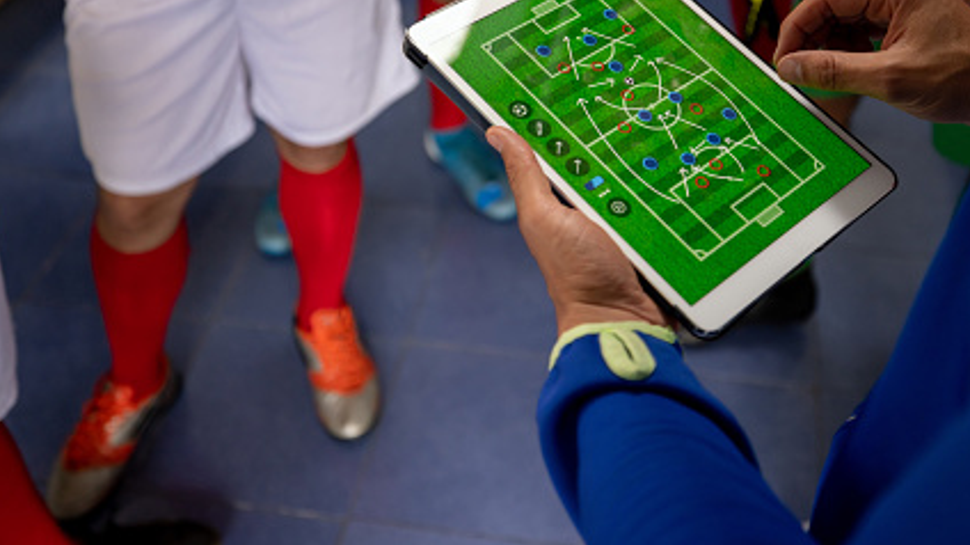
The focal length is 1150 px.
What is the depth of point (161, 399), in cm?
189.3
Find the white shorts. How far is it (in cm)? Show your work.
Position in the image: (236, 58)
Opposite edges: (76, 108), (396, 3)
Apparent span = sqrt((396 - 76)^2 + (108 - 3)^2) = 337 px
Actual span ≈ 45.2 cm
Distance from the camera = focal length * actual span / apparent span = 1150 * 45.2 / 337 = 154.2 cm
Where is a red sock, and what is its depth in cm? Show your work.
Position in the image: (321, 230)
Opposite edges: (307, 328), (348, 143)
Apparent span = sqrt((348 - 307)^2 + (328 - 143)^2) = 189 px
Actual span ≈ 29.6 cm
Distance from the camera = focal length * actual span / apparent span = 1150 * 29.6 / 189 = 180.1 cm
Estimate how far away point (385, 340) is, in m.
2.04
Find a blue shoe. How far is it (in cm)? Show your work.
Position in the image: (474, 170)
Opposite edges: (440, 131), (513, 218)
Apparent span = sqrt((513 - 440)^2 + (218 - 131)^2) = 114 px
Actual span ≈ 22.2 cm
Distance from the camera = focal length * actual span / apparent span = 1150 * 22.2 / 114 = 223.9 cm
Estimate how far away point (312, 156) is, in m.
1.73
